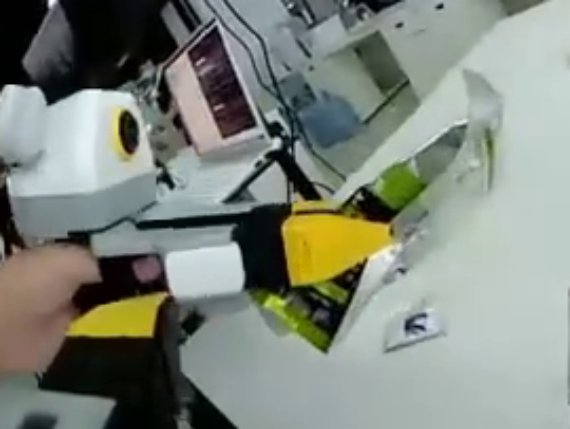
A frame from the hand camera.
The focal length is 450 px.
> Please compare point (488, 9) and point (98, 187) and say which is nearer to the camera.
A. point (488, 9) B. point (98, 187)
B
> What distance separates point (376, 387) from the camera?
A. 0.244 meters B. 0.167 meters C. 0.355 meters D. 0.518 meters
C
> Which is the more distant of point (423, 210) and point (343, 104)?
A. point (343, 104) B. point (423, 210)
A
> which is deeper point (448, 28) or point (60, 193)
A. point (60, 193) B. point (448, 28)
B
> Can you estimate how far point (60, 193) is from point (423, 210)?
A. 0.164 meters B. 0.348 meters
A
